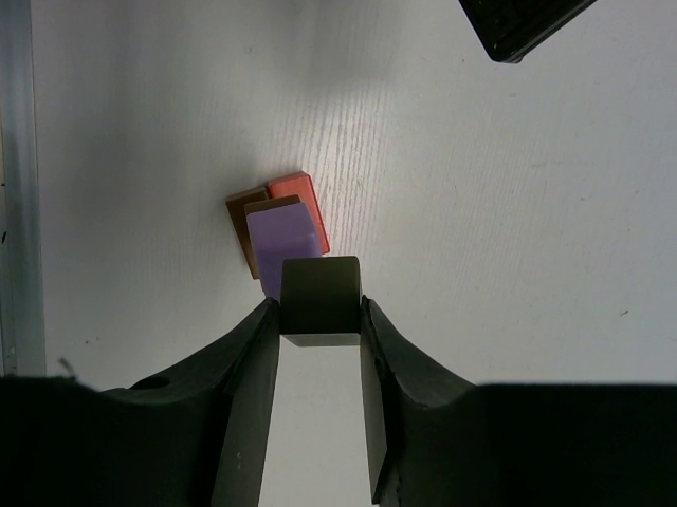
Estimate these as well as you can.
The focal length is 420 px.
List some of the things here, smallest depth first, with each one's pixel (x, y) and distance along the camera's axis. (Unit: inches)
- black plastic object: [508, 30], 5.3 in
- purple block: [279, 235], 7.5 in
- brown wooden block: [250, 208], 8.7 in
- brown wooden block: [236, 204], 11.2 in
- red block: [299, 183], 11.3 in

